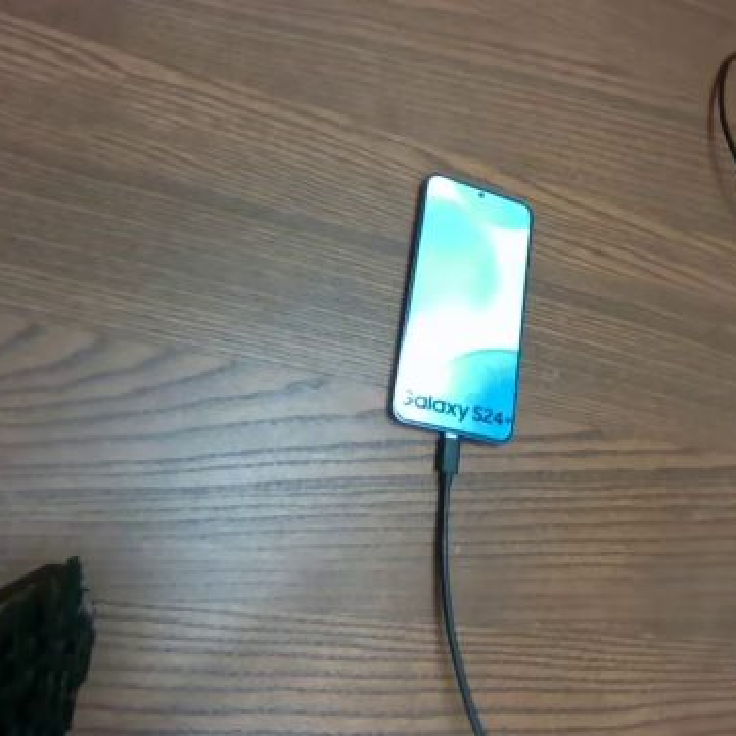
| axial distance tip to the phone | 0.289 m |
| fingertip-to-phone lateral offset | 0.032 m to the right |
